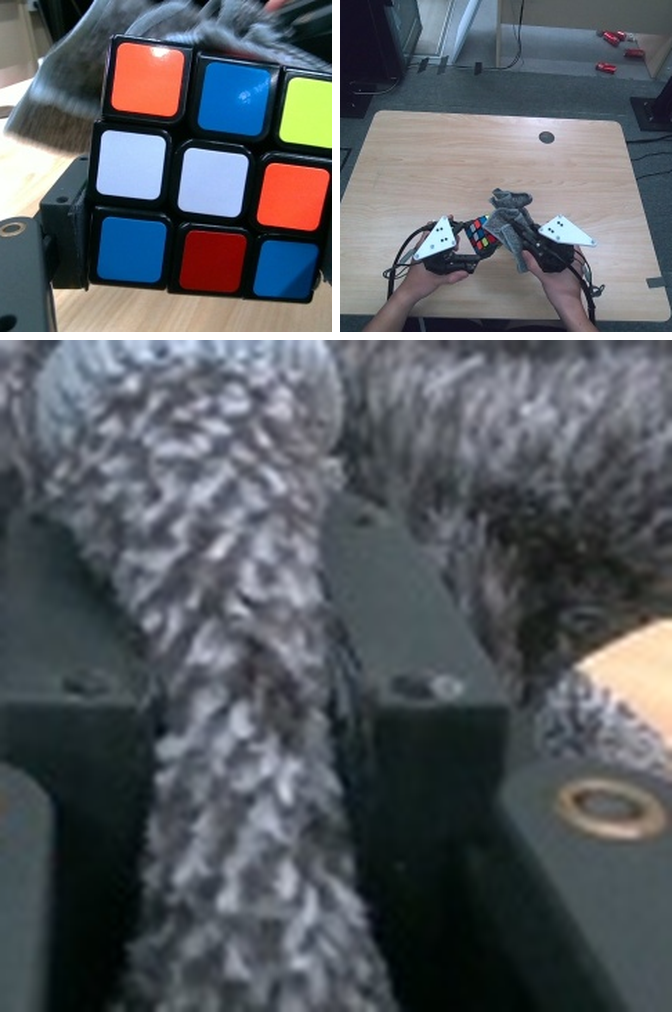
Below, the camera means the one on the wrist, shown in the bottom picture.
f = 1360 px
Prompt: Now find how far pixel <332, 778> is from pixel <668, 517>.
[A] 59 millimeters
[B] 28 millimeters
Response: [A] 59 millimeters

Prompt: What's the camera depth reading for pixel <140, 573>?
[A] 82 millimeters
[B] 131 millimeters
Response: [A] 82 millimeters

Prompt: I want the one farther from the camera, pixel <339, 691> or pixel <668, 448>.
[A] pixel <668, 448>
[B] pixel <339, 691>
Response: [A] pixel <668, 448>

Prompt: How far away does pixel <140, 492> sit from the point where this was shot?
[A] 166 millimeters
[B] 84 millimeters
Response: [B] 84 millimeters

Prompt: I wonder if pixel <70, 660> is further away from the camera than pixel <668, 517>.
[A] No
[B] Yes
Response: [A] No

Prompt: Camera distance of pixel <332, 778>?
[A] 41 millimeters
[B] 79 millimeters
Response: [B] 79 millimeters

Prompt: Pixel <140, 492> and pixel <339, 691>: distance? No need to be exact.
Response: 18 millimeters.

